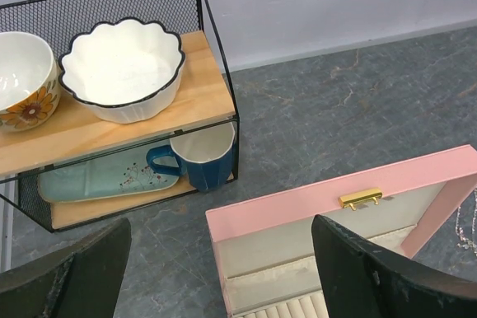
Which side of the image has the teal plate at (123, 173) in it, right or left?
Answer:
left
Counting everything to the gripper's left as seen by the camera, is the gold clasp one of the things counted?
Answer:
no
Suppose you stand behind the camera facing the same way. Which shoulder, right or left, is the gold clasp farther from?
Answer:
left
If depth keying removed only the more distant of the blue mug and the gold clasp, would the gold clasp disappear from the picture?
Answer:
no
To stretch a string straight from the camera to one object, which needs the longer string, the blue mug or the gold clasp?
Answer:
the blue mug
